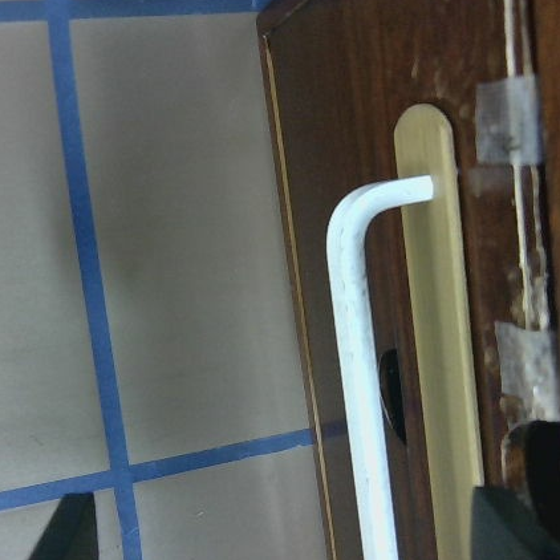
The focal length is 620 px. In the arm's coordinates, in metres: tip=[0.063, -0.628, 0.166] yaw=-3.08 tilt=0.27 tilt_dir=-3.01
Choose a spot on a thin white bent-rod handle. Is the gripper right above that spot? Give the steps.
Thin white bent-rod handle: at (353, 400)
Spot straight below the gripper: (170, 361)
Error right in the picture ~ 0.032 m
Error up in the picture ~ 0.018 m (measured in the arm's xy plane; from this camera angle, the point appears below the landing spot)
Picture right, in the arm's axes = (cos(yaw), sin(yaw)) = (cos(-3.08), sin(-3.08)) = (-0.998, -0.062)
Picture up, in the arm's axes = (-sin(yaw), cos(yaw)) = (0.062, -0.998)
Move = error right * picture right + error up * picture up = 0.032 * (-0.998, -0.062) + 0.018 * (0.062, -0.998) = (-0.031, -0.020) m
New position = tip + move = (0.063, -0.628) + (-0.031, -0.020) = (0.032, -0.648) m
Distance to move = sqrt((-0.031)**2 + (-0.020)**2) = 0.037 m
Lined up (within 0.02 m)? 0.037 >= 0.02, so no
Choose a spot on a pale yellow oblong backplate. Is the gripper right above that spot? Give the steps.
Pale yellow oblong backplate: at (443, 293)
Spot straight below the gripper: (170, 361)
Error right in the picture ~ 0.060 m
Error up in the picture ~ 0.050 m
Picture right, in the arm's axes = (cos(yaw), sin(yaw)) = (cos(-3.08), sin(-3.08)) = (-0.998, -0.062)
Picture up, in the arm's axes = (-sin(yaw), cos(yaw)) = (0.062, -0.998)
Move = error right * picture right + error up * picture up = 0.060 * (-0.998, -0.062) + 0.050 * (0.062, -0.998) = (-0.057, -0.054) m
New position = tip + move = (0.063, -0.628) + (-0.057, -0.054) = (0.006, -0.682) m
Distance to move = sqrt((-0.057)**2 + (-0.054)**2) = 0.079 m
Lined up (within 0.02 m)? 0.079 >= 0.02, so no
